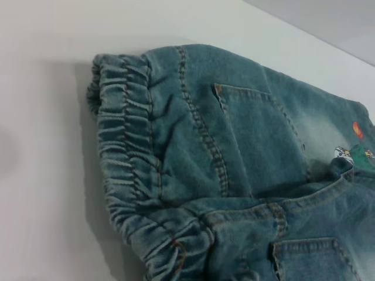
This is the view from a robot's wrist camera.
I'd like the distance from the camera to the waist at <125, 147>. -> The depth is 23.8 cm.
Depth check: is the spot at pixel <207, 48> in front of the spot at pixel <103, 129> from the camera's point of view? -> No.
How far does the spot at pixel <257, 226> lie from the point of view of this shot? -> Roughly 25.7 cm from the viewpoint.
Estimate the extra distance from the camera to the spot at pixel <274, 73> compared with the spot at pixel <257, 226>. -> Just about 15.8 cm.
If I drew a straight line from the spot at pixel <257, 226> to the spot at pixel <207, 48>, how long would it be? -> My estimate is 16.9 cm.
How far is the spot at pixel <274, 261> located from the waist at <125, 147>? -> About 15.0 cm apart.
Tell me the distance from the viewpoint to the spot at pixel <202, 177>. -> The depth is 26.6 cm.
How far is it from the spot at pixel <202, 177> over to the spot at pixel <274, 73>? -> Around 20.4 cm.
